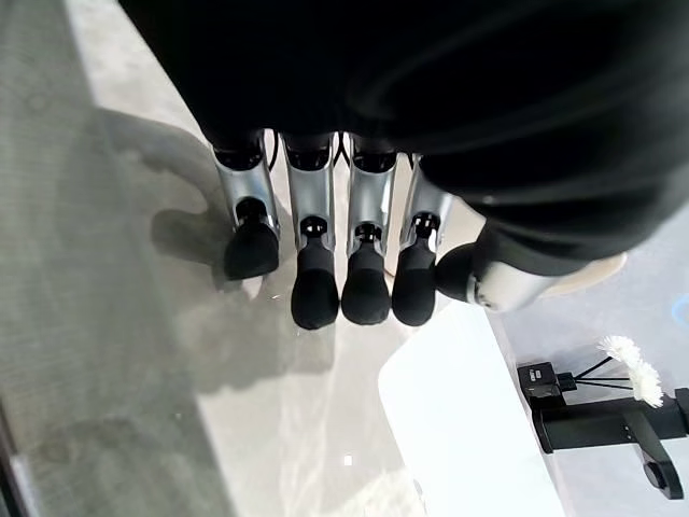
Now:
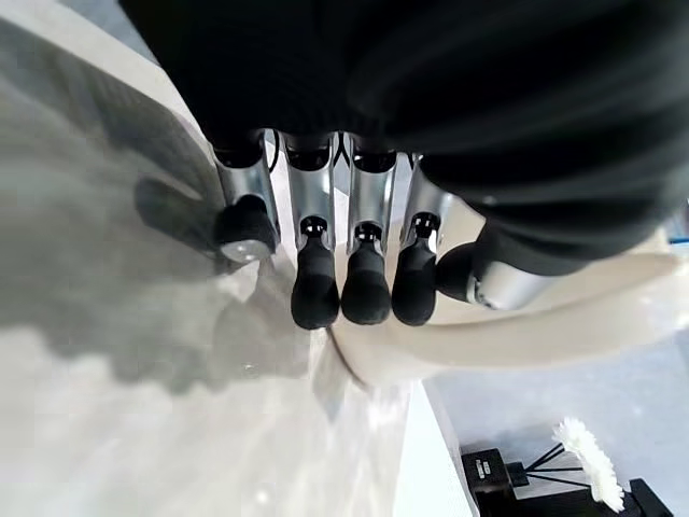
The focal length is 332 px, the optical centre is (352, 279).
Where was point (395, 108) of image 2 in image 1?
on the gripper
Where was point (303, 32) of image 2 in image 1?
on the gripper
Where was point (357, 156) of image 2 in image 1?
on the gripper
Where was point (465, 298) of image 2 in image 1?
on the gripper
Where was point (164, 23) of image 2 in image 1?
on the gripper
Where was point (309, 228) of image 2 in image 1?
on the gripper
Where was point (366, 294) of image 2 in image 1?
on the gripper
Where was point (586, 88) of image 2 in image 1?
on the gripper
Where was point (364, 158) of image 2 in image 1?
on the gripper
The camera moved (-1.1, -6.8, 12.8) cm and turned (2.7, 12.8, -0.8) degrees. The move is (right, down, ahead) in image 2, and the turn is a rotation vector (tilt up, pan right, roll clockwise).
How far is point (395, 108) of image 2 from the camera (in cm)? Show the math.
Match in image 1: it moves with the camera, so can't triangulate
Depth by eye ≈ 5.9 cm
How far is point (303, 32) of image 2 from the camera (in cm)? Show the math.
Match in image 1: it moves with the camera, so can't triangulate
Depth by eye ≈ 5.7 cm
